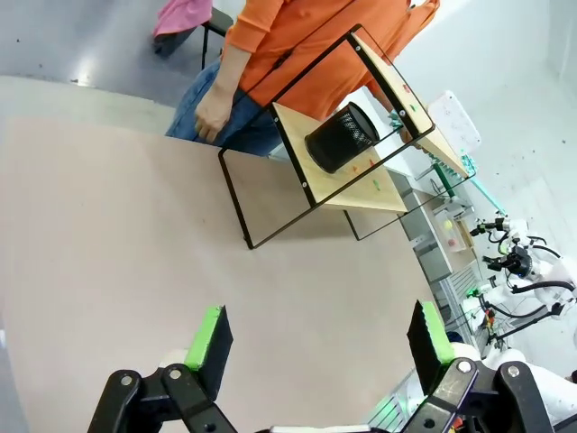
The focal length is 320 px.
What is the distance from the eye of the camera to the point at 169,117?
1.53 m

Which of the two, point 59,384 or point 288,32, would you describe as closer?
point 59,384

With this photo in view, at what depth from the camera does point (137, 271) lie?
408mm

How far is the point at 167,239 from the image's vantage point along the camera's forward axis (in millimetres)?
473

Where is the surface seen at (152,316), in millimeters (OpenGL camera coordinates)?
(-188, -109, -393)

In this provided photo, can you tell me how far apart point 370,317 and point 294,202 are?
34.2cm

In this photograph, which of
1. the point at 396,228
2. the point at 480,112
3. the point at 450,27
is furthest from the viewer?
the point at 480,112

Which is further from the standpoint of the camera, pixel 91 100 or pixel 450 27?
pixel 450 27

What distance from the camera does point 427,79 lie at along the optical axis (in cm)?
263.8

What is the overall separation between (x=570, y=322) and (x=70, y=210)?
403.4cm

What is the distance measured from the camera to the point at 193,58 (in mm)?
1954

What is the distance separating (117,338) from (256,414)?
22.5cm

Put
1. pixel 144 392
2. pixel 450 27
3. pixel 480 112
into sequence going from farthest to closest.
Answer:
pixel 480 112 > pixel 450 27 > pixel 144 392

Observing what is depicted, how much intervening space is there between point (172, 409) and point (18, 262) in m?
0.35

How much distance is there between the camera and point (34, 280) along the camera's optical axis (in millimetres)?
292

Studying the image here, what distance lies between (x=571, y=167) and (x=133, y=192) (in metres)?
3.96

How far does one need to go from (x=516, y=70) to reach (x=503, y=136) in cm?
81.0

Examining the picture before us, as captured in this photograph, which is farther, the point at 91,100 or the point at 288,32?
the point at 91,100

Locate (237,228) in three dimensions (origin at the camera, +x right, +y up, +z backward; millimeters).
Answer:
(-108, 9, -603)

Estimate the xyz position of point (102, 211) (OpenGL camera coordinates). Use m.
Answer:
(-0.275, 0.031, -0.408)

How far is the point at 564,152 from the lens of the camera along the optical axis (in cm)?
264.2

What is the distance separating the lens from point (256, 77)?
665 mm

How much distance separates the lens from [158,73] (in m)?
1.60
